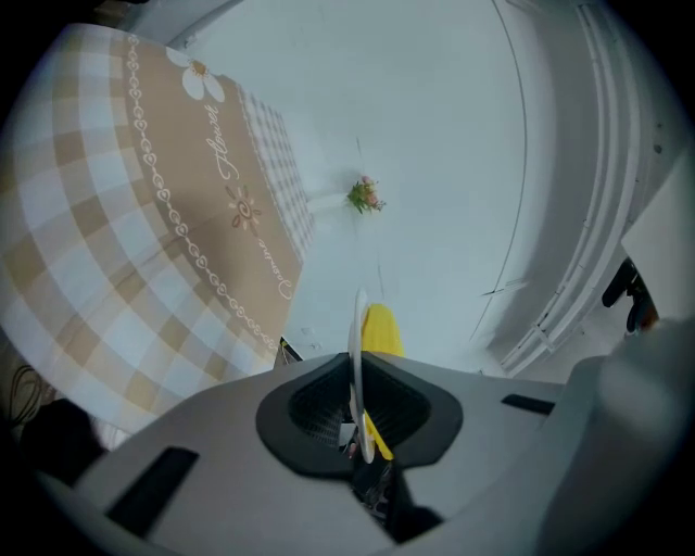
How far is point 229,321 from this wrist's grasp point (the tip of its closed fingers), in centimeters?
22.1

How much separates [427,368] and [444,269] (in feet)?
3.913

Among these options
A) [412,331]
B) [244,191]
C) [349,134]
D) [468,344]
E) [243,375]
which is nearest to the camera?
[243,375]

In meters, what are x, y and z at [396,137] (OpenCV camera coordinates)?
(0.214, -0.651, 0.626)

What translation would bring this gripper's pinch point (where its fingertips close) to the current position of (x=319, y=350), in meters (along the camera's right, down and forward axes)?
(-0.344, 0.749, 1.519)

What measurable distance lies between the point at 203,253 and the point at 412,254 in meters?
1.018

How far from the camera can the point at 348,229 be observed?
2.927 ft

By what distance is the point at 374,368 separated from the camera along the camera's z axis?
0.085m

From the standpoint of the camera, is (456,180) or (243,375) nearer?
(243,375)

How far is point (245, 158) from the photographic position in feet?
0.986

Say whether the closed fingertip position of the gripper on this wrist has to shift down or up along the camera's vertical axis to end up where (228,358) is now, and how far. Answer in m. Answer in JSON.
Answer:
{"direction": "down", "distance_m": 0.069}

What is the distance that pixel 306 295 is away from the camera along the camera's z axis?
116.4cm

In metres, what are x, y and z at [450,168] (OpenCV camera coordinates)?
(0.522, -0.563, 0.704)

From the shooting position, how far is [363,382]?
0.310 feet

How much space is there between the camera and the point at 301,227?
2.078 ft

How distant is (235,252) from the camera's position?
25.3cm

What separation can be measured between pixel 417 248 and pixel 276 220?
83.1cm

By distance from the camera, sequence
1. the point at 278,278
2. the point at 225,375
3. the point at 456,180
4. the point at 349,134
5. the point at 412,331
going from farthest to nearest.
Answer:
1. the point at 412,331
2. the point at 456,180
3. the point at 349,134
4. the point at 278,278
5. the point at 225,375

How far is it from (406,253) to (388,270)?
16.6 centimetres

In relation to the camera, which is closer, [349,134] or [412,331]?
[349,134]

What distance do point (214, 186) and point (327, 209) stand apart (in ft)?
2.128

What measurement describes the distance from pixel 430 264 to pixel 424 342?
1.064 metres

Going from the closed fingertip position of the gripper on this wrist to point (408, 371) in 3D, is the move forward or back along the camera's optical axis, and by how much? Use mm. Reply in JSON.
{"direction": "back", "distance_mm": 34}

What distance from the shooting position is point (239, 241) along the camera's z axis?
26.8cm

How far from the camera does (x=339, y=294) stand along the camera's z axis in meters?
1.171

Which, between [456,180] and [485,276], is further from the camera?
[485,276]

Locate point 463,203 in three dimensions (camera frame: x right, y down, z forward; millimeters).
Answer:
(657, -420, 813)
